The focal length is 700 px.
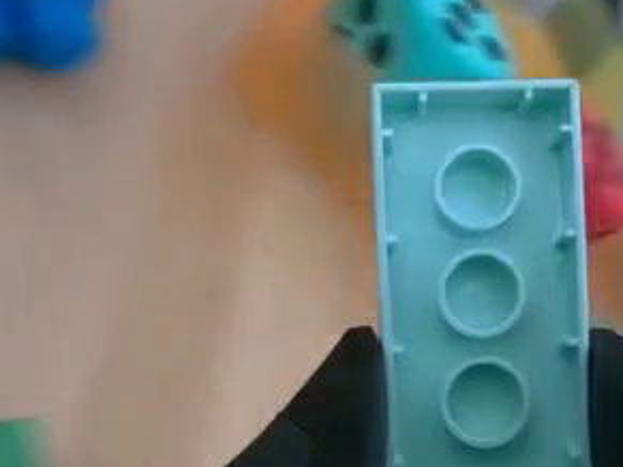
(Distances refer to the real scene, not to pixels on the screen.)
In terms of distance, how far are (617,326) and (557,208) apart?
0.294 m

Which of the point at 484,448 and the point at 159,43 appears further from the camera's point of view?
the point at 159,43

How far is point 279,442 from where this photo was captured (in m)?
0.071

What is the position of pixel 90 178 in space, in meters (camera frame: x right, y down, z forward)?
(-0.079, -0.020, 0.267)

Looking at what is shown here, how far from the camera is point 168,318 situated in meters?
0.258

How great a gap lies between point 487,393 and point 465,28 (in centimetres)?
27.7

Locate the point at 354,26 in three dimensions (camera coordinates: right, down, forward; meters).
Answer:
(0.023, -0.103, 0.350)

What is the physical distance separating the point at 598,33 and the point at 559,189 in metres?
0.563

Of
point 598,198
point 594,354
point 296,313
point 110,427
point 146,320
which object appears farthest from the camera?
point 598,198

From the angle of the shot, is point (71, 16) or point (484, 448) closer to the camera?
point (484, 448)

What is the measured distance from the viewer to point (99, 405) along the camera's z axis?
22.8 cm

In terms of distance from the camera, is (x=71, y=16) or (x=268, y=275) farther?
(x=268, y=275)

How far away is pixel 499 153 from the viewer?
101 millimetres

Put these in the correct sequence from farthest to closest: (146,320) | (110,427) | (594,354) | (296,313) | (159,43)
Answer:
(159,43)
(296,313)
(146,320)
(110,427)
(594,354)

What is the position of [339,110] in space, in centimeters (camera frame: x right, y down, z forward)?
(1.4, -5.6, 31.8)

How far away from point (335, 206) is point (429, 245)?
0.240m

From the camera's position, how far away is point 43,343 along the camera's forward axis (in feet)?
0.748

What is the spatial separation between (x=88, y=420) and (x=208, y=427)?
41 mm

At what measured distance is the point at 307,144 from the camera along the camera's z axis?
0.339 meters

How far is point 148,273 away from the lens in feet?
0.860

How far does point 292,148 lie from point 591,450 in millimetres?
268

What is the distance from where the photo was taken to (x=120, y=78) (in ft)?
0.980

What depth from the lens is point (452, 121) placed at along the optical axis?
0.347 ft
